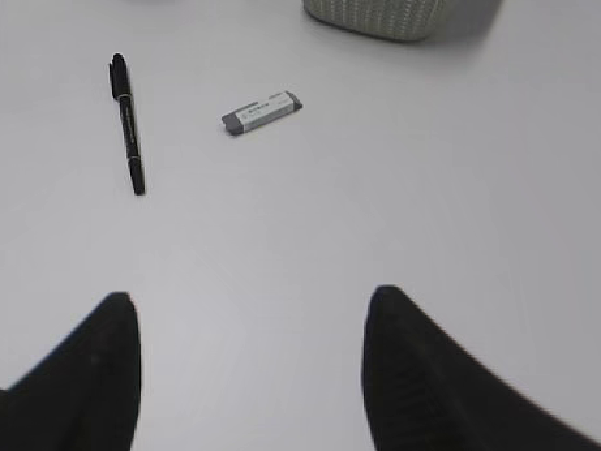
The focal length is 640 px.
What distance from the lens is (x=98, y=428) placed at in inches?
3.63

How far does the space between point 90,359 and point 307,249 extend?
1.068ft

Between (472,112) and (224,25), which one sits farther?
(224,25)

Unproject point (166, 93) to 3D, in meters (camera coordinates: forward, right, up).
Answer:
(0.492, -0.105, 0.103)

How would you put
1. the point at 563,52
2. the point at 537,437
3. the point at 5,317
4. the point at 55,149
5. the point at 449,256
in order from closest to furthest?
the point at 537,437 < the point at 5,317 < the point at 449,256 < the point at 55,149 < the point at 563,52

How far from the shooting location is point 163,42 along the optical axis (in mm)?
526

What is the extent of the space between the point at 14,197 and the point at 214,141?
144mm

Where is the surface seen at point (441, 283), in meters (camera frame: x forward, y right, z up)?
(0.404, 0.087, -0.036)

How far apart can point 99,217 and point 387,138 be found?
213 mm

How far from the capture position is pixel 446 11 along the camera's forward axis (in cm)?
51.0

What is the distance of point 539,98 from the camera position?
0.501 meters

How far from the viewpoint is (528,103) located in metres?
0.498

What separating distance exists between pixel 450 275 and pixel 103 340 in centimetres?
33.5

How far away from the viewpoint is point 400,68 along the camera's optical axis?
20.34 inches

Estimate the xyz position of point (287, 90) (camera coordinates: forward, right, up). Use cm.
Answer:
(49.8, -1.0, 10.6)

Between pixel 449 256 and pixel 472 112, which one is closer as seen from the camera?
pixel 449 256

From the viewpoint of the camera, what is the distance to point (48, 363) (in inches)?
3.52

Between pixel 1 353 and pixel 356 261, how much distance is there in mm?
219

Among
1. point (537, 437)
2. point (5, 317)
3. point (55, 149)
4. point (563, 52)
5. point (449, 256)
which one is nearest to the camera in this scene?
point (537, 437)

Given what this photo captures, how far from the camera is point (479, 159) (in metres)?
0.463

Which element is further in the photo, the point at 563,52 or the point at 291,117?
the point at 563,52

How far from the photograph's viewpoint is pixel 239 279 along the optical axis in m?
0.400

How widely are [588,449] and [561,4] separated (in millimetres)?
573
